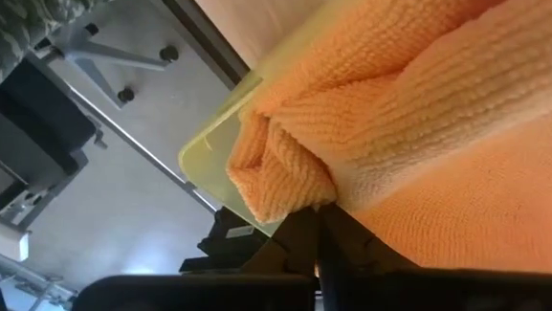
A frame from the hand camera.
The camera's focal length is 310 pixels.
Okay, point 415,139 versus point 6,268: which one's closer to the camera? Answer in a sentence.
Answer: Between point 6,268 and point 415,139, the nearer to the camera turns out to be point 415,139.
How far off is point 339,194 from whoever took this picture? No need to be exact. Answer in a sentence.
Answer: Point 339,194 appears at a camera distance of 10 centimetres.
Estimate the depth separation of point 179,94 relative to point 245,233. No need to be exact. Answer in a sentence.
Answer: The additional distance from the camera to point 179,94, beyond point 245,233, is 98 centimetres.
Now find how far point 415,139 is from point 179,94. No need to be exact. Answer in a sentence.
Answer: The Euclidean distance from point 179,94 to point 415,139 measures 135 centimetres.
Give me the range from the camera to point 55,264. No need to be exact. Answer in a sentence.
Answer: Point 55,264 sits 348 centimetres from the camera.
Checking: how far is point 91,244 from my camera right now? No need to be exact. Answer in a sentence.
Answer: By my estimate, point 91,244 is 284 centimetres from the camera.
